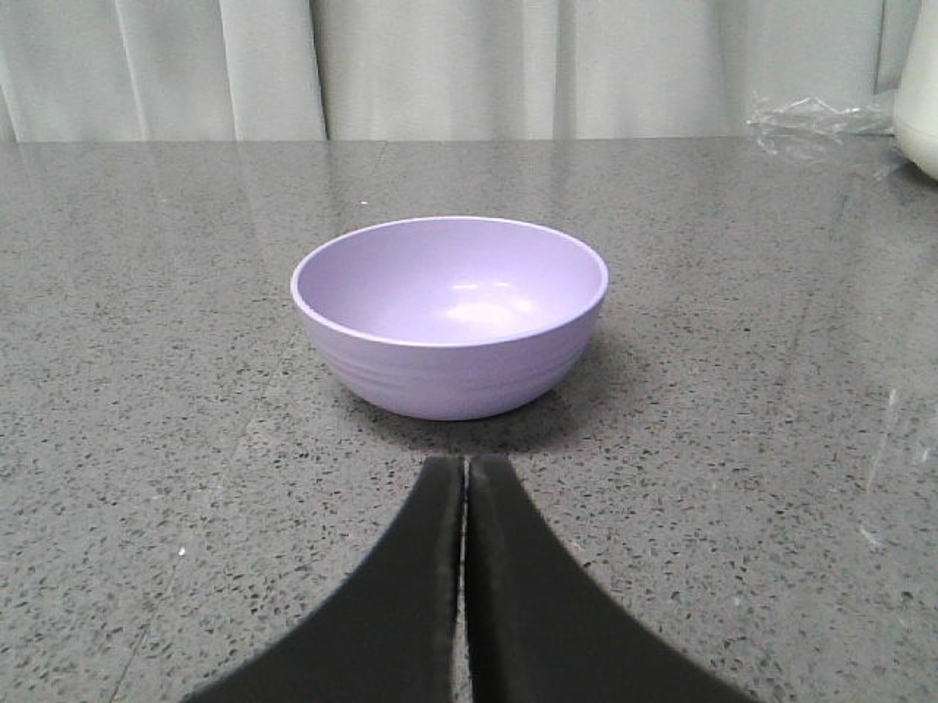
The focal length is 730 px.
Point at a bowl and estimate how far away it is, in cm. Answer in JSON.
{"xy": [444, 318], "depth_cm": 36.5}
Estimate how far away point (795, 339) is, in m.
0.376
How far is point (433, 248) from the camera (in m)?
0.368
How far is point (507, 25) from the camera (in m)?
0.722
